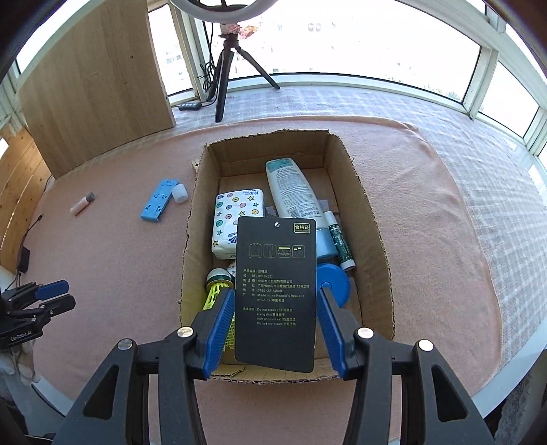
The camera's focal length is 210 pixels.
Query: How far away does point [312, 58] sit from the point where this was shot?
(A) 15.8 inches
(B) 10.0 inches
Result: A
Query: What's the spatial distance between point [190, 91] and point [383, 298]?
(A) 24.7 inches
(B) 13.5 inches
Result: A
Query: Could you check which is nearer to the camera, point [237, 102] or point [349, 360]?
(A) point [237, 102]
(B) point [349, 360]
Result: B
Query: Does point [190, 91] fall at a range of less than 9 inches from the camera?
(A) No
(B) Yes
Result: A
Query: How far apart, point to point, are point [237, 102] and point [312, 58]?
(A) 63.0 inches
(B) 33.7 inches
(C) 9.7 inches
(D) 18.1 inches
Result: C
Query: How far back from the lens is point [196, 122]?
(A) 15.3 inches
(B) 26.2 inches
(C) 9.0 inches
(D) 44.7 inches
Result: A
